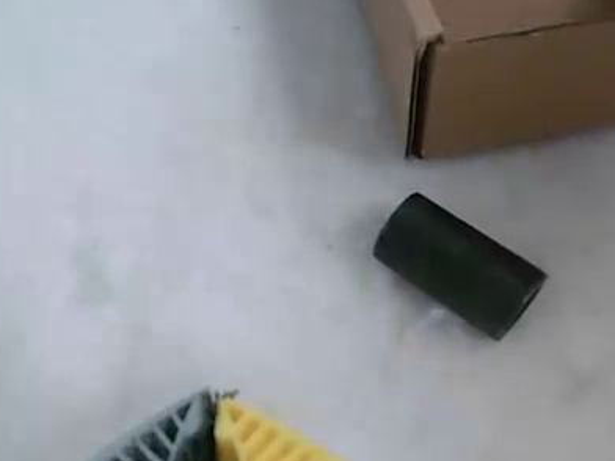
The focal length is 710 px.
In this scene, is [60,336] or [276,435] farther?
[60,336]

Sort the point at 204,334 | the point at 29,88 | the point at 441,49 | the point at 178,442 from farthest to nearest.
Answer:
the point at 29,88 → the point at 204,334 → the point at 441,49 → the point at 178,442

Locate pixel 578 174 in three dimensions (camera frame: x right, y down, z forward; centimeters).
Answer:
(6.7, -1.4, 18.4)

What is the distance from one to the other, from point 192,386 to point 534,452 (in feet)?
0.259

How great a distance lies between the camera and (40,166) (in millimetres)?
205

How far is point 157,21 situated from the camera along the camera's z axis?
225mm

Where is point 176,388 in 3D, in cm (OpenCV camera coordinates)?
(-3.2, 3.9, 17.0)

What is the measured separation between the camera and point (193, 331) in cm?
17.6

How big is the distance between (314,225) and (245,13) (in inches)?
3.05

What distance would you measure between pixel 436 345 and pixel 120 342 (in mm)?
79

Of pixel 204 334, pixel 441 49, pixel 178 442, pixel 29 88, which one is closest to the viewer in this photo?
pixel 178 442

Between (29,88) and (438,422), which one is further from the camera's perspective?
(29,88)

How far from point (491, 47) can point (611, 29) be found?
0.97 inches

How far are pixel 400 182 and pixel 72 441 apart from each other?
106 mm

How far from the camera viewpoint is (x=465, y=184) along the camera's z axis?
18.7 centimetres

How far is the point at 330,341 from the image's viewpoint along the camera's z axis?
17.1 cm

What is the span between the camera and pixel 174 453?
0.105 metres

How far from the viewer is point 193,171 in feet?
0.650

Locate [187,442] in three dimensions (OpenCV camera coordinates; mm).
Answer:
(-19, 34, 110)

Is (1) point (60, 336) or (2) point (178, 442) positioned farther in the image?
(1) point (60, 336)

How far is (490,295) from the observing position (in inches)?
6.24

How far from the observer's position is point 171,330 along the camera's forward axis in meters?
0.177
